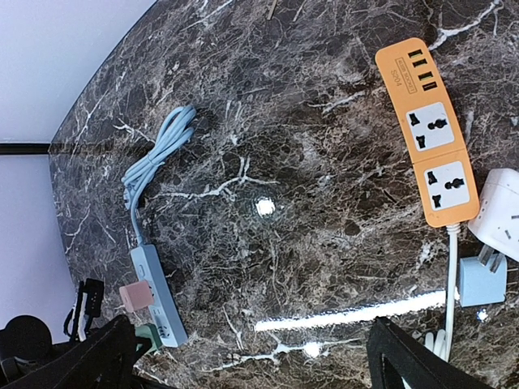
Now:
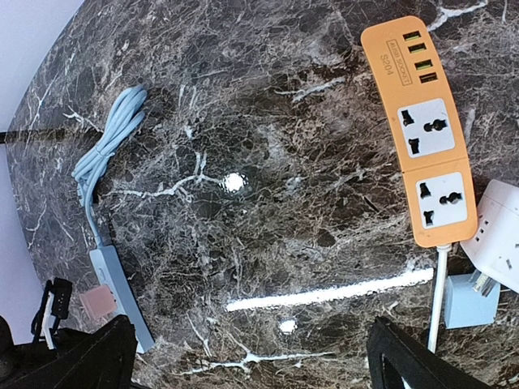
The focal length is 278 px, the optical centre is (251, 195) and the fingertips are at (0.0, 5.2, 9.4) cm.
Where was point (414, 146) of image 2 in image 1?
[420, 142]
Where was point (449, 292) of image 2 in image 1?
[461, 271]
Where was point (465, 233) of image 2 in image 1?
[469, 214]
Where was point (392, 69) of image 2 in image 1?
[401, 81]
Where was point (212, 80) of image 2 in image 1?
[254, 96]
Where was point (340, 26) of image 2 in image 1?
[360, 49]
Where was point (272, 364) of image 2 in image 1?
[301, 354]
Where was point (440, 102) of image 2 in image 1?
[440, 105]
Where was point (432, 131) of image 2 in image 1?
[435, 129]
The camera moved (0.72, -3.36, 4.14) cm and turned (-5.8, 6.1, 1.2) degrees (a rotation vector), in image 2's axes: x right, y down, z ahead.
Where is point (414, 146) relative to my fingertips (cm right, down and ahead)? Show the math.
Match in image 1: (420, 142)
Lens distortion: too large to triangulate
Estimated depth ≈ 16.0 cm
Right of the camera ≈ 10.7 cm
Down from the camera ≈ -3.2 cm
From the fingertips = (right, down, depth) − fingertips = (10.7, -3.2, 16.0) − (0.0, 5.2, 9.4) = (10.7, -8.4, 6.6) cm
If I closed now, would that point be between the fingertips? no
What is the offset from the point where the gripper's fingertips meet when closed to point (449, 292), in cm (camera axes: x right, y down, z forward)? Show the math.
Match in image 1: (461, 271)
Lens distortion: too large to triangulate
Estimated depth ≈ 17.1 cm
Right of the camera ≈ 15.5 cm
Down from the camera ≈ 7.6 cm
From the fingertips = (right, down, depth) − fingertips = (15.5, 7.6, 17.1) − (0.0, 5.2, 9.4) = (15.5, 2.4, 7.7) cm
If I closed now, would that point be between the fingertips? no
